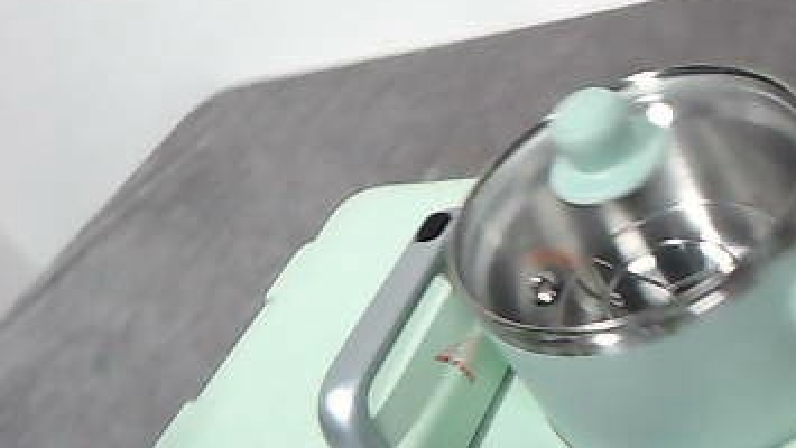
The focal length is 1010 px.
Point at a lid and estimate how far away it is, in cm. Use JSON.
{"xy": [705, 202], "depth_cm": 44.3}
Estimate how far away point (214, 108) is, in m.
1.11
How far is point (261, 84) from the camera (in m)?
1.10
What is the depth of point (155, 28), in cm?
112.1
